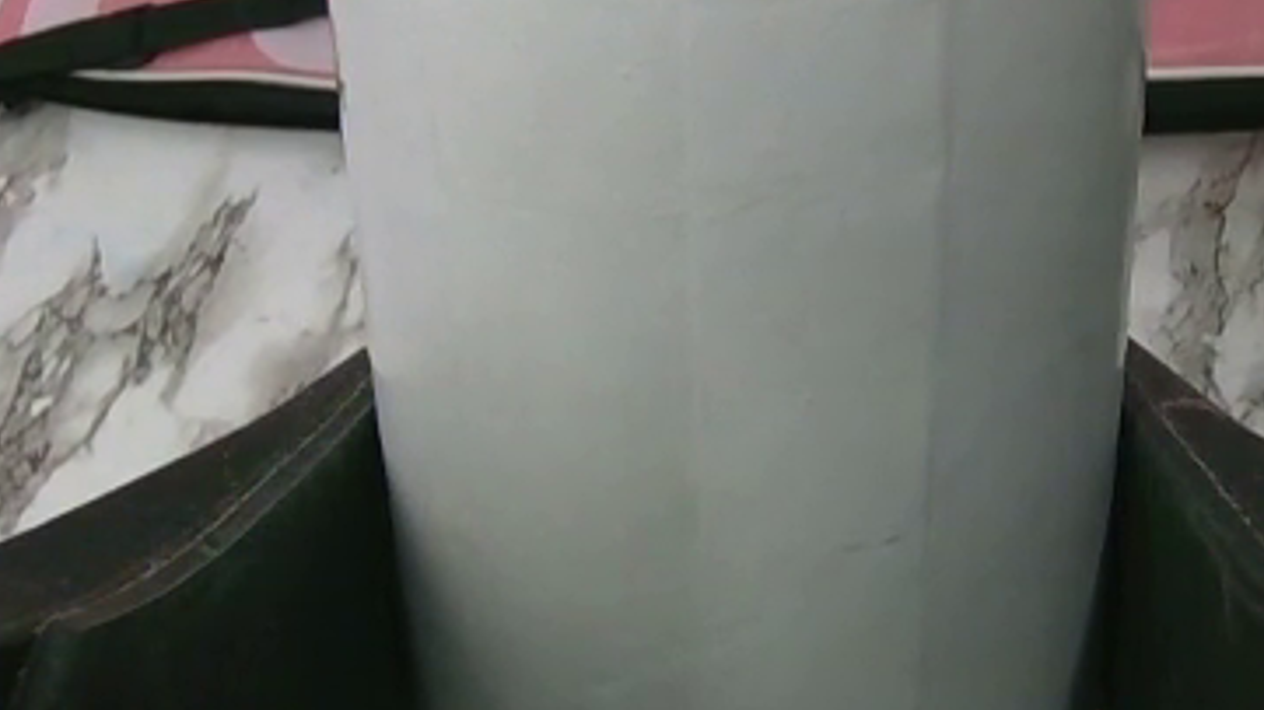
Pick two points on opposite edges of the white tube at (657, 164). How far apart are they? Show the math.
Actual span ≈ 5.5 cm
Edges: (351, 164), (1132, 164)
Span in the image = 1132 − 351 = 781 px
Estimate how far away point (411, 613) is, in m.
0.110
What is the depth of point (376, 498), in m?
0.113
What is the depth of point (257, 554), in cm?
9.1
